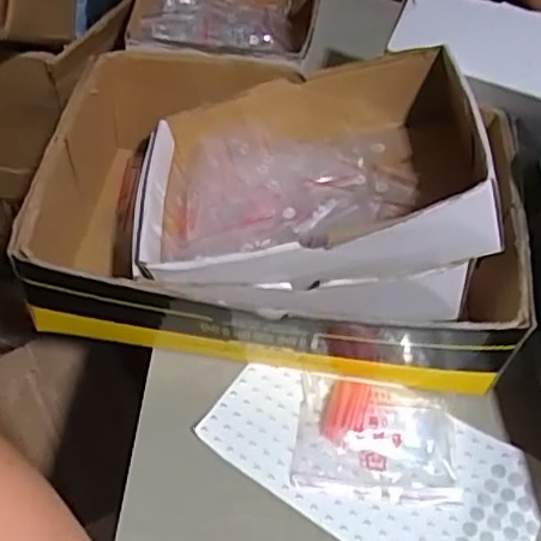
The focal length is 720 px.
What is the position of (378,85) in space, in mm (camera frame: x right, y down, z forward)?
(86, -147, 569)

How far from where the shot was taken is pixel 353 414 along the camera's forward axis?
51.9 cm

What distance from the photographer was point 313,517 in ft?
1.610

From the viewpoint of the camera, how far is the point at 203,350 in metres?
0.543

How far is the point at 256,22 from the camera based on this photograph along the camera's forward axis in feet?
2.392

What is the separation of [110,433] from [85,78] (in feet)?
1.957

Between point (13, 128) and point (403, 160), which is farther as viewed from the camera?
point (13, 128)

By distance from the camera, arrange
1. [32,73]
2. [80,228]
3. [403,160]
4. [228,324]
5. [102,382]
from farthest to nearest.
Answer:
[102,382] → [32,73] → [80,228] → [403,160] → [228,324]

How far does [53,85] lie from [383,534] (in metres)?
0.527

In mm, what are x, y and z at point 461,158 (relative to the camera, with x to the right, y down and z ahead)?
(140, -82, 526)

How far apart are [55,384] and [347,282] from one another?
665 millimetres

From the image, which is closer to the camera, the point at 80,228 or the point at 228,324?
the point at 228,324

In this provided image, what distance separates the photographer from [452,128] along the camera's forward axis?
1.770ft

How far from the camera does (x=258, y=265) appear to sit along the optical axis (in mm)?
468

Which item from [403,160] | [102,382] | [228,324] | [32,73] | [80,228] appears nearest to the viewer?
[228,324]

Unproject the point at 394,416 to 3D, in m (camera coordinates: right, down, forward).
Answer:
(0.089, 0.105, 0.521)

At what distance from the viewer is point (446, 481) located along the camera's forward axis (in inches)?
20.02

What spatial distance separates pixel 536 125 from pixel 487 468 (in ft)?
0.898

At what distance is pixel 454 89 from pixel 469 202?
0.475 ft

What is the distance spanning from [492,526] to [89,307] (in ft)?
1.027

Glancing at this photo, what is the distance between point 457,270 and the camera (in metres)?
0.495

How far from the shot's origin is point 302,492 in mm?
499

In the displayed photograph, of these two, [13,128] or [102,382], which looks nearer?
[13,128]
